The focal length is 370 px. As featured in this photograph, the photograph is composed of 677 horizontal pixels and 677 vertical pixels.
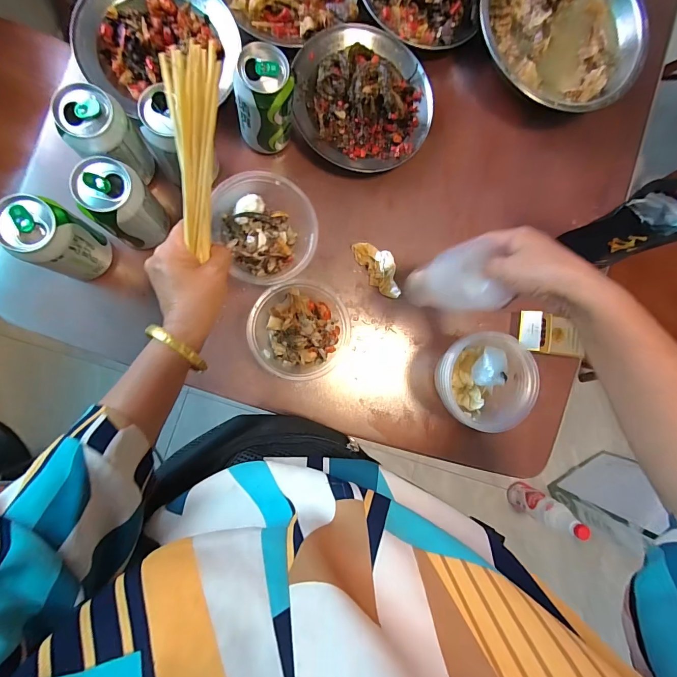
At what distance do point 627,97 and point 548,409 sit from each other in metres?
0.49

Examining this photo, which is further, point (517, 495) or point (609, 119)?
point (517, 495)

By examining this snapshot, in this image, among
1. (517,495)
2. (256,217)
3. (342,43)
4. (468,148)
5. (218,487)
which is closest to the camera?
(218,487)

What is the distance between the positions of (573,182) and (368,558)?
0.61 metres

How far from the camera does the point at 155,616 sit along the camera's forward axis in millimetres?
173

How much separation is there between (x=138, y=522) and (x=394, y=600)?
0.22m

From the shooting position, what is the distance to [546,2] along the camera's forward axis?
0.50 meters

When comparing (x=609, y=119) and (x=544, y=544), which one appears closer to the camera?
(x=609, y=119)

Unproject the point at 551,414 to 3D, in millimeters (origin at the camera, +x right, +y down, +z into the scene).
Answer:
(307, 110, 532)

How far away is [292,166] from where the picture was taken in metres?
0.51

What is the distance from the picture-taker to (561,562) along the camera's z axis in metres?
1.30

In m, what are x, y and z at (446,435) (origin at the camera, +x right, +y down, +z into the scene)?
(0.151, 0.136, 0.515)

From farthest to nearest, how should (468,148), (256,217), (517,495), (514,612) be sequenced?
(517,495) > (468,148) > (256,217) > (514,612)

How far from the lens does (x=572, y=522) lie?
3.554 feet

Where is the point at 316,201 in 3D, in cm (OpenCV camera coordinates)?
(-3.0, -18.7, 50.3)

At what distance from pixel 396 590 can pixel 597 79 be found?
2.258 feet

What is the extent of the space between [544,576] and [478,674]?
5.076 ft

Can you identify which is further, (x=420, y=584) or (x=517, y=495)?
(x=517, y=495)

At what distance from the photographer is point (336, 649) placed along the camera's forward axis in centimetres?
15.4

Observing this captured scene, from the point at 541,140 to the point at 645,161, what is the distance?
5.040 feet

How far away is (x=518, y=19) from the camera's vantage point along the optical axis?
518 mm

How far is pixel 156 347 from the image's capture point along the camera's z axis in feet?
1.05

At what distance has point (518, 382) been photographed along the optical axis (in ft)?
1.55
